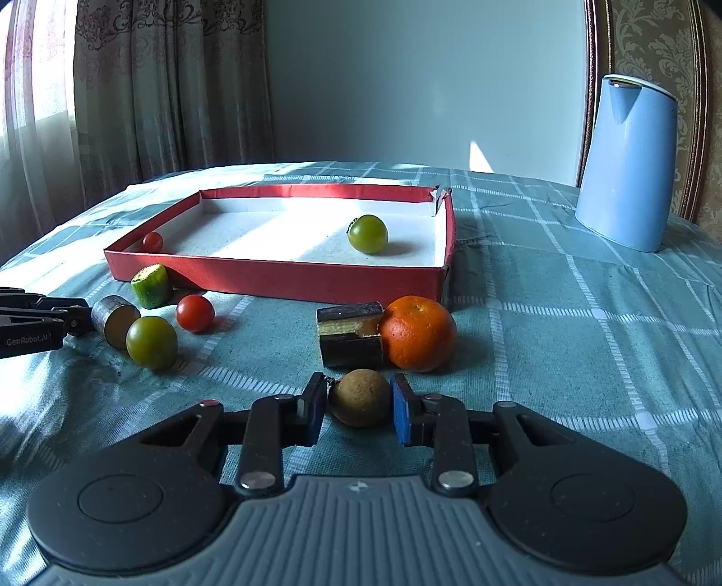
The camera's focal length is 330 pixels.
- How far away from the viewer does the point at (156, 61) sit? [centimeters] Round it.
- I'd say 73 centimeters.
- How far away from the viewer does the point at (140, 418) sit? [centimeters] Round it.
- I'd say 15 centimeters.
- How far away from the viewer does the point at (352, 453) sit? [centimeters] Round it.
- I'd say 14 centimeters.
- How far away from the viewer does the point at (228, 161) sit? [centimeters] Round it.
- I'd say 125 centimeters.
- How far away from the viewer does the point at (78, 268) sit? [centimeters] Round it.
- I'd say 32 centimeters.
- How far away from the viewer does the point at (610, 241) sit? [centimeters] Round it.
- I'd say 36 centimeters.
